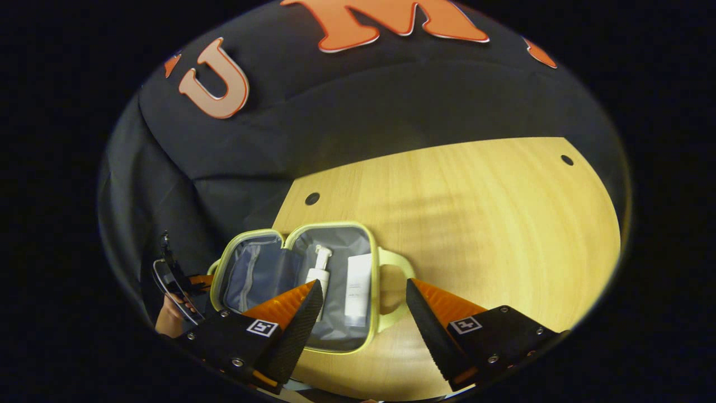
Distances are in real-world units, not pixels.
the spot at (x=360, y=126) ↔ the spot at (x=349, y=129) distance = 3.1 cm.
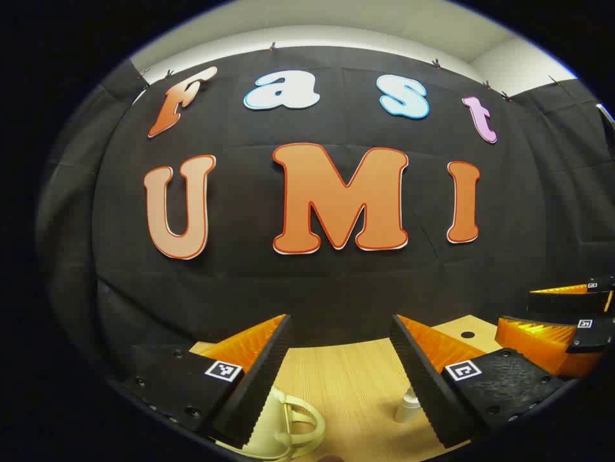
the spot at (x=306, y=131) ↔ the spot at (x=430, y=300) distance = 71.7 cm.
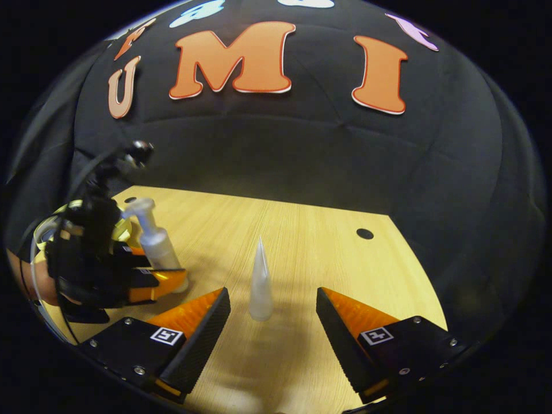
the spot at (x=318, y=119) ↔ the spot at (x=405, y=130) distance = 25.3 cm.
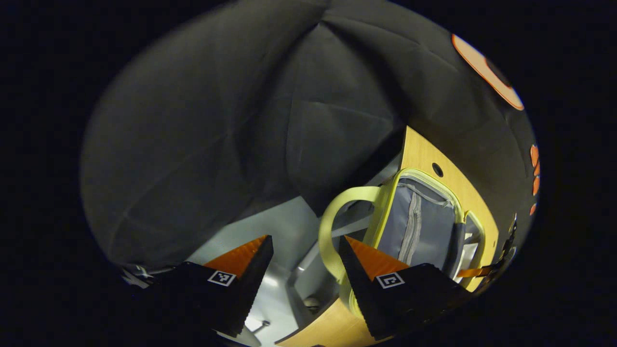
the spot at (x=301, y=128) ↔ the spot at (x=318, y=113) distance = 8.6 cm.
